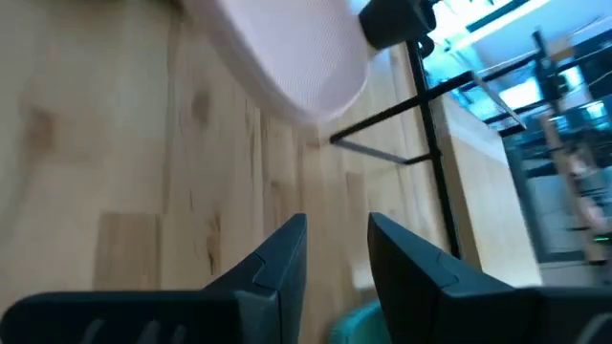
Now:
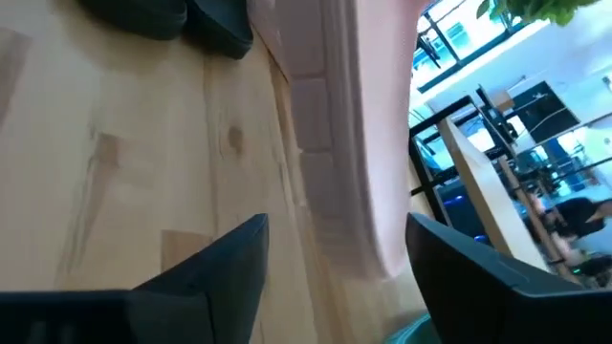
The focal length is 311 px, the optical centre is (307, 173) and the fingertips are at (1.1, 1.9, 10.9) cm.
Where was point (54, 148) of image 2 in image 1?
out of view
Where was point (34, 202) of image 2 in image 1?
out of view
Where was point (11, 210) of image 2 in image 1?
out of view
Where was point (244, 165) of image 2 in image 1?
[208, 137]
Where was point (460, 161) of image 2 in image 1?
[446, 148]
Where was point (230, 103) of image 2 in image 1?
[199, 68]
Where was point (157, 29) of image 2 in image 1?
out of view
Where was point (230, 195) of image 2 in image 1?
[187, 171]
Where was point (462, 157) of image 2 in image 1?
[450, 142]
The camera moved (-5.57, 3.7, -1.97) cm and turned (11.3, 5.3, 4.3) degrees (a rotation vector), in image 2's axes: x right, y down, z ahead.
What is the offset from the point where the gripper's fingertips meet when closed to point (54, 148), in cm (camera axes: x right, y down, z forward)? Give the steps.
In image 1: out of view, so can't triangulate
Estimated depth ≈ 17.6 cm
Right of the camera ≈ -14.5 cm
Down from the camera ≈ -1.4 cm
From the fingertips = (right, down, depth) − fingertips = (-14.5, -1.4, 17.6) − (1.1, 1.9, 10.9) = (-15.6, -3.3, 6.7) cm
Between the fingers? no
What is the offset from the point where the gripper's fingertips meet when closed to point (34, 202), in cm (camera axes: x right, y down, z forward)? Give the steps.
In image 1: out of view, so can't triangulate
Estimated depth ≈ 15.8 cm
Right of the camera = (x − centre x) × depth ÷ focal length = (34 − 307) × 15.8 ÷ 311 = -13.9 cm
Down from the camera = (y − centre y) × depth ÷ focal length = (202 − 173) × 15.8 ÷ 311 = 1.5 cm
From the fingertips = (right, down, depth) − fingertips = (-13.9, 1.5, 15.8) − (1.1, 1.9, 10.9) = (-15.0, -0.4, 4.9) cm
Between the fingers? no
